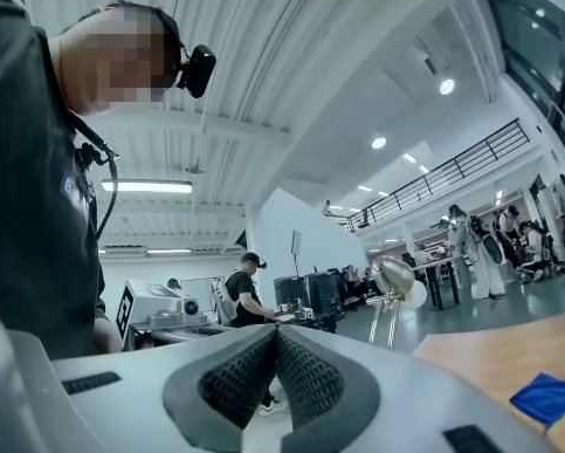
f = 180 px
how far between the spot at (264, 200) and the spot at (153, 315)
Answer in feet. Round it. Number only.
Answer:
10
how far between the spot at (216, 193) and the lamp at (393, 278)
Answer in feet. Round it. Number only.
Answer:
10
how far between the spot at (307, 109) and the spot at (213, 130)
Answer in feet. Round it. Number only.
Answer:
3
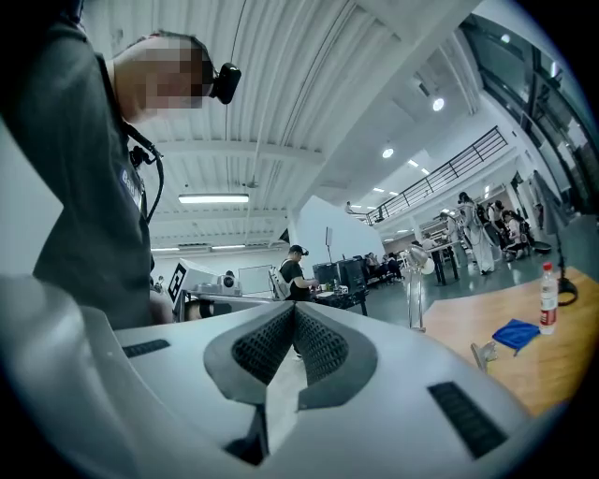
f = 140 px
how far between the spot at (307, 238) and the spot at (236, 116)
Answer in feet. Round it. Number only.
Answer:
9
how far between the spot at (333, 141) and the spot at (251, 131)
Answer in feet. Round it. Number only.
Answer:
4
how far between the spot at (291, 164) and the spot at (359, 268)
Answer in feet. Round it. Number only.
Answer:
11
